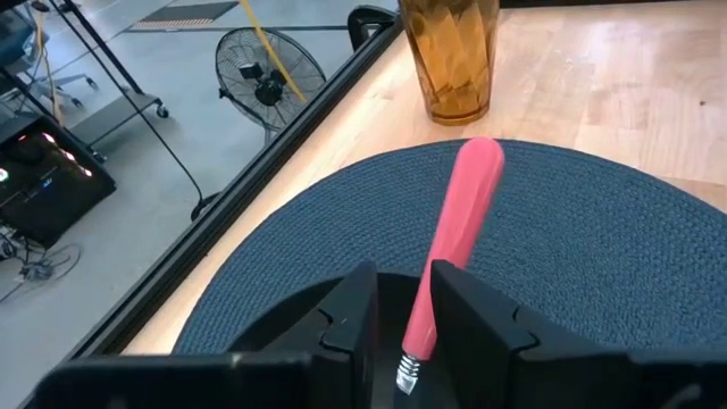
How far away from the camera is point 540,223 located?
0.839 ft

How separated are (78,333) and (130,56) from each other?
3.06 m

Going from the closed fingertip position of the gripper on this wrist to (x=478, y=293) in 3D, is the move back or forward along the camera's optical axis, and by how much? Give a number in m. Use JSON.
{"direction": "back", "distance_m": 0.029}

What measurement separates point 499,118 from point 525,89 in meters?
0.05

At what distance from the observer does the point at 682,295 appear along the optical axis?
0.666 feet

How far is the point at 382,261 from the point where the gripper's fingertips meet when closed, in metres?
0.16

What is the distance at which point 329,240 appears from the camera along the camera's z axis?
290 mm

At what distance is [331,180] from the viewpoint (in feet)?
1.11

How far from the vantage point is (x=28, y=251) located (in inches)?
78.42

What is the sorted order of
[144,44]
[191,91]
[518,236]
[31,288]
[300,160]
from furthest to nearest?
[144,44]
[191,91]
[31,288]
[300,160]
[518,236]

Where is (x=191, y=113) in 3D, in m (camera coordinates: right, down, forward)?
(-1.203, -0.655, 2.512)

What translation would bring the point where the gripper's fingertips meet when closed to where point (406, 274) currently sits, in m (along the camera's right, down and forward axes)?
(0.017, 0.026, 0.145)

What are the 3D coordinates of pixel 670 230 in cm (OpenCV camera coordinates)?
(19.2, 1.4, 22.9)

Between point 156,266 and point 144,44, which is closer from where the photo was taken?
point 156,266

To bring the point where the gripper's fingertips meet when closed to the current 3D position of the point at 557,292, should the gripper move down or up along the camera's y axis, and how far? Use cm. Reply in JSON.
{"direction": "down", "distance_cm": 3.2}

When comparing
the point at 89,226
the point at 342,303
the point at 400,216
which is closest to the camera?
the point at 342,303

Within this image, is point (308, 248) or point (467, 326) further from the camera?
point (308, 248)

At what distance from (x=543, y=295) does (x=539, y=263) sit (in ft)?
0.08

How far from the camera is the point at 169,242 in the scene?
1.74m

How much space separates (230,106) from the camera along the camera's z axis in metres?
2.41

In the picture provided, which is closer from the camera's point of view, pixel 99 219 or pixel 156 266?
pixel 156 266

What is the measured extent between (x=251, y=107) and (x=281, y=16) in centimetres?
198.7

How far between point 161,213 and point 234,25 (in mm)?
2324

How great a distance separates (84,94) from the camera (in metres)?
3.17

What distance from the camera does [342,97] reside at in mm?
436

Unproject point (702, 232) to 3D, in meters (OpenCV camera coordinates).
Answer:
(0.206, 0.015, 0.223)
